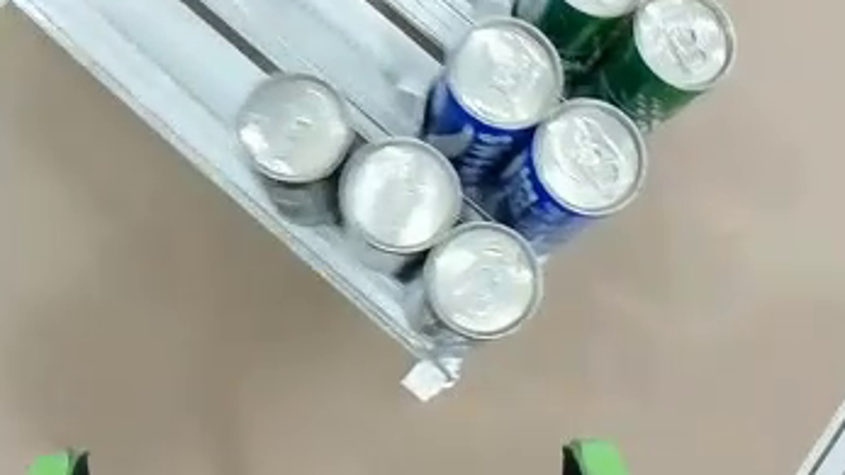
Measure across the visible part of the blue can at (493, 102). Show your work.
True size ≈ 4.8 cm
Edges: (446, 62), (529, 133)
Apparent size = √((529 - 446)² + (133 - 62)²) = 109 px
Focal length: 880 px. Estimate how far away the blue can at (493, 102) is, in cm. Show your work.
Depth = focal length · true size / apparent size = 880 · 4.8 / 109 = 38.8 cm
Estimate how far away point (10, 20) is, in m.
0.531
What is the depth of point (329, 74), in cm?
52.0
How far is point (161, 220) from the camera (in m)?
0.510
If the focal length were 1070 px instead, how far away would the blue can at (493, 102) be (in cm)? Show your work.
Depth = focal length · true size / apparent size = 1070 · 4.8 / 109 = 47.1 cm
